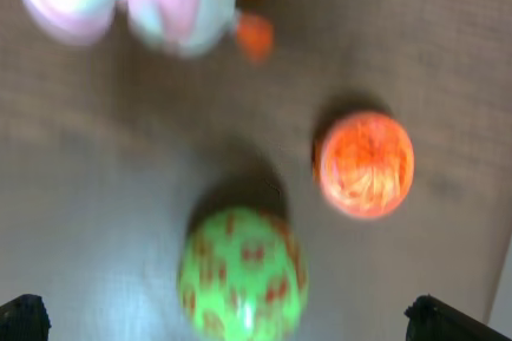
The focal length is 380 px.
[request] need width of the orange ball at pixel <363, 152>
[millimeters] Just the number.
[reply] 53
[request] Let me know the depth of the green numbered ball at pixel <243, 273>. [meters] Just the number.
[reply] 0.163
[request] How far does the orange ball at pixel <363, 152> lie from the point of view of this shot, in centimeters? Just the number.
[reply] 20.2
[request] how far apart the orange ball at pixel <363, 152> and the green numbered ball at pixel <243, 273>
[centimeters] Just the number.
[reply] 9.3
